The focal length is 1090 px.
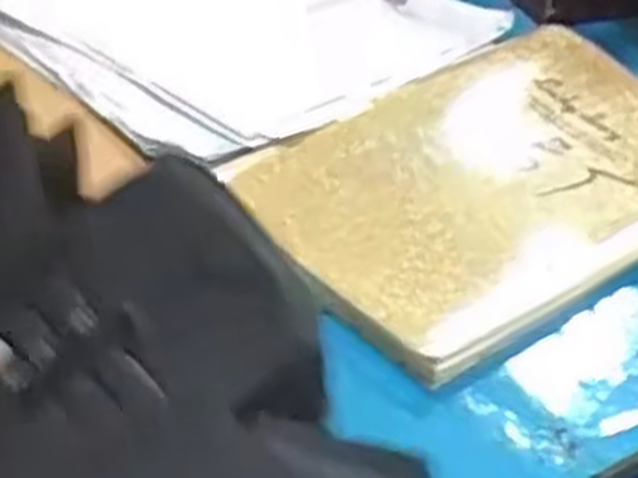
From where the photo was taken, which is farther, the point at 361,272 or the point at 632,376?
the point at 361,272

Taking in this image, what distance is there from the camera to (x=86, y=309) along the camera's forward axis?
36.1 centimetres

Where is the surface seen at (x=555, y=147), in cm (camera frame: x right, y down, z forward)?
(12.3, -4.8, 56.7)

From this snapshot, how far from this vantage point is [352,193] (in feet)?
1.738

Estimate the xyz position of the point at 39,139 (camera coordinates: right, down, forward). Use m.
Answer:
(-0.105, -0.037, 0.418)

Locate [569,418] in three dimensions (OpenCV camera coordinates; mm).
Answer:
(101, 72, 435)

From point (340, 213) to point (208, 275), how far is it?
16.3 centimetres

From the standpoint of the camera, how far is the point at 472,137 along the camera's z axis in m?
0.564

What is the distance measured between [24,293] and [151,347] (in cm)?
4.7

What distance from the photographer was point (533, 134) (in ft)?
1.871

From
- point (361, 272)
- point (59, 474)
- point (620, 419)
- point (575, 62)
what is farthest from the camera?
point (575, 62)

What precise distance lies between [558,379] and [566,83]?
224 mm

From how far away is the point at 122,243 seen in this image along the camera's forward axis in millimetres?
372

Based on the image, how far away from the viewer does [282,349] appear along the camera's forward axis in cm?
35.6

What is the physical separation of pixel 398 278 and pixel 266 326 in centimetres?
15.1

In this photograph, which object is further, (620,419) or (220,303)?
(620,419)

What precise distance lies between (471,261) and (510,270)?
0.019 m

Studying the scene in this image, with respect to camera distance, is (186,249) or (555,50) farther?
(555,50)

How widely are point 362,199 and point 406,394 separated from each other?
0.389 ft

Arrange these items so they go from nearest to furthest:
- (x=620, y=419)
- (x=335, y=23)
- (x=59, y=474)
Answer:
(x=59, y=474)
(x=620, y=419)
(x=335, y=23)

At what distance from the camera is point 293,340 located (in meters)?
0.358

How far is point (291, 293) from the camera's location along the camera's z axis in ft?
1.202

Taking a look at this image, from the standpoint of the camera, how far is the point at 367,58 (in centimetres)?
75.1
